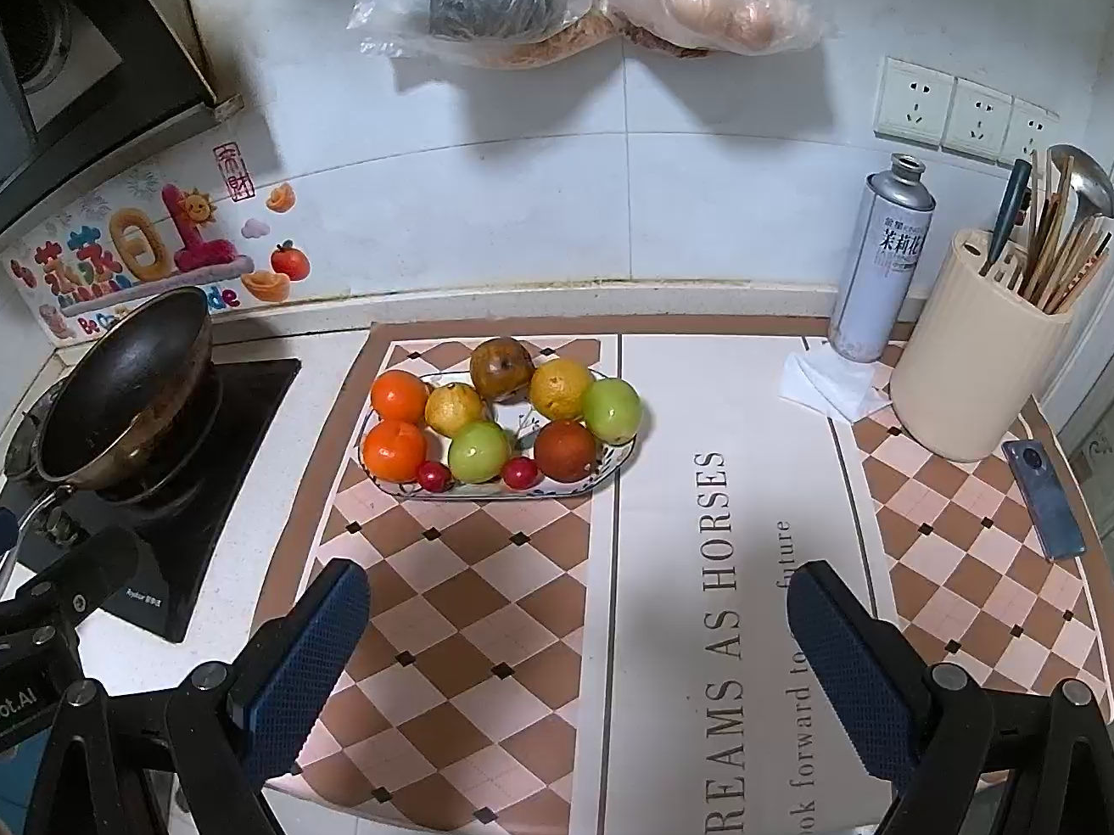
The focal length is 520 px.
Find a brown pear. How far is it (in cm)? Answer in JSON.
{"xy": [501, 370], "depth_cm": 48.0}
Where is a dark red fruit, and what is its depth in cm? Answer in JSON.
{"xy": [565, 451], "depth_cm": 43.5}
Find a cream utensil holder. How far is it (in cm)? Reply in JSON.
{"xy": [976, 365], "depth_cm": 37.2}
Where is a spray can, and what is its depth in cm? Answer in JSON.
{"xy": [881, 255], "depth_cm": 44.8}
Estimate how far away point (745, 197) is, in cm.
50.4
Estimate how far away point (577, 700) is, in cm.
34.8
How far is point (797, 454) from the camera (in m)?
0.476
